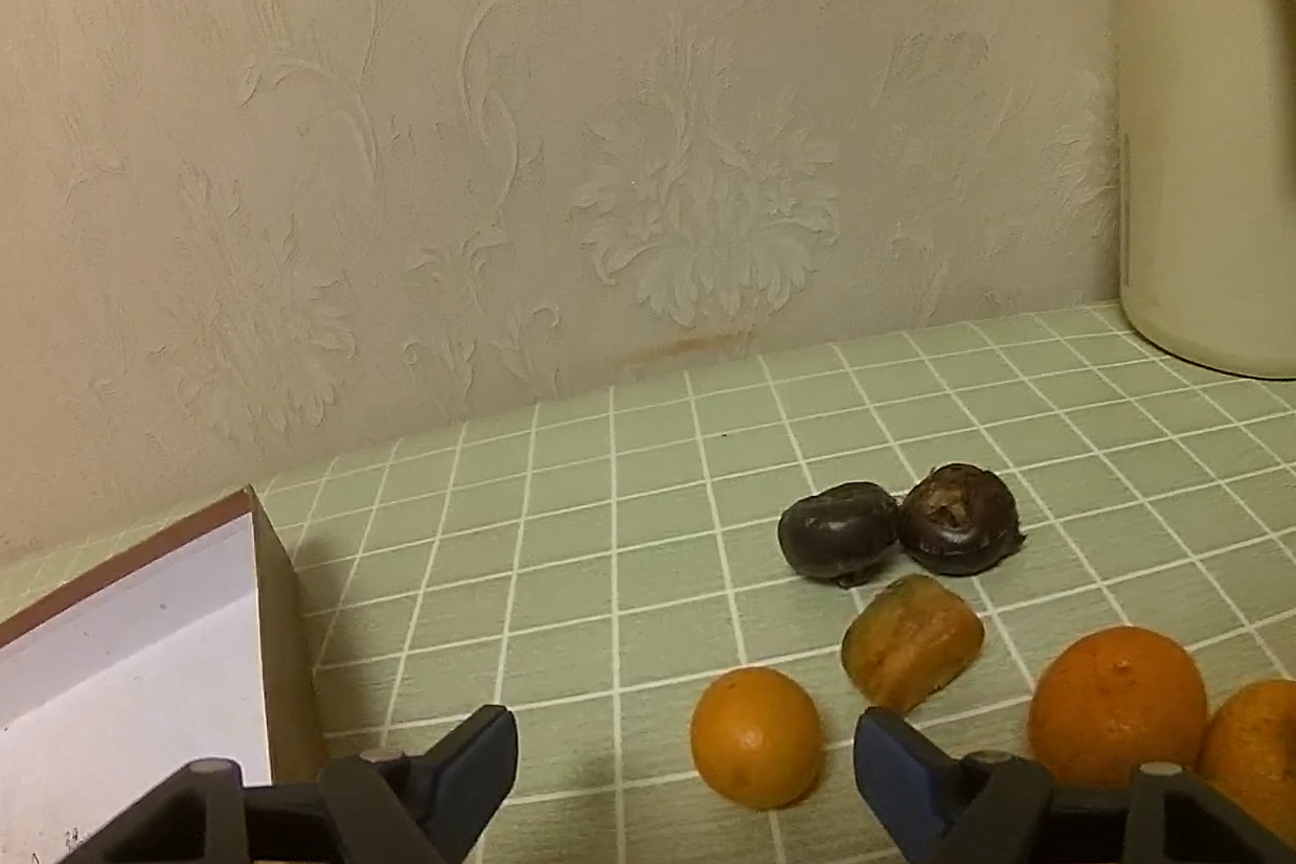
If the brownish-orange fruit at 915,656 were turned to face the tall cream thermos jug, would it be facing to the left or right in the photo?
Options: left | right
Answer:
right
From the camera's view, can you rule out the tall cream thermos jug being to the right of the brownish-orange fruit at 915,656?
Options: yes | no
Answer:
no
